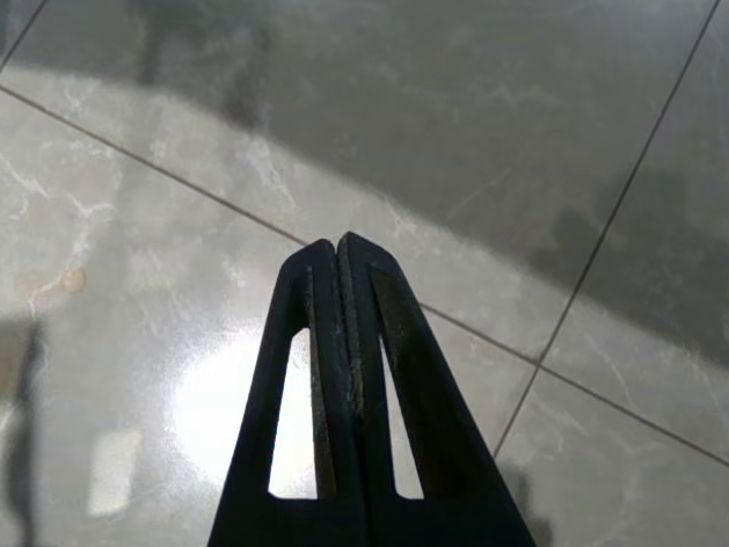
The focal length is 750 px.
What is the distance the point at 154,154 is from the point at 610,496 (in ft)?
1.661

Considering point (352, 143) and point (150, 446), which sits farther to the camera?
point (352, 143)

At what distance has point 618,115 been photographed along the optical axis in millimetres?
719

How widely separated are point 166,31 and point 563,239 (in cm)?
42.9

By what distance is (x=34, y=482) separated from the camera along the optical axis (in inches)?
24.69

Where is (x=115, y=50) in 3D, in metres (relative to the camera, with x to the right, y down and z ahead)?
(-0.247, -0.221, 0.720)

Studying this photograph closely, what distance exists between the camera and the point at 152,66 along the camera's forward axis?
0.718 metres

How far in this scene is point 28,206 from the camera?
0.682 metres

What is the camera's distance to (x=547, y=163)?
707mm

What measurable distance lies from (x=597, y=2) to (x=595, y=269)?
0.263m

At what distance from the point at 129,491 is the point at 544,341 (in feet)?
1.267

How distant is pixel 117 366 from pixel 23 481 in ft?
0.429

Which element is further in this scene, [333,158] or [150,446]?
[333,158]

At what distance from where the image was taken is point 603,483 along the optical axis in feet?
2.100

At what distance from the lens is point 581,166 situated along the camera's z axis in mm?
707

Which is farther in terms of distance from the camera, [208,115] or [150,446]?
[208,115]

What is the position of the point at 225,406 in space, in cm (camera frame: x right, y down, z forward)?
(-12.4, 11.9, 64.8)

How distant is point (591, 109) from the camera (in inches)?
28.33

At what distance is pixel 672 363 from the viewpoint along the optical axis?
0.666m

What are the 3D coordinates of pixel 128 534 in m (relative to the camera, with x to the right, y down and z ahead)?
(-0.205, 0.228, 0.621)

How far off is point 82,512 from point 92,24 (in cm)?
47.1
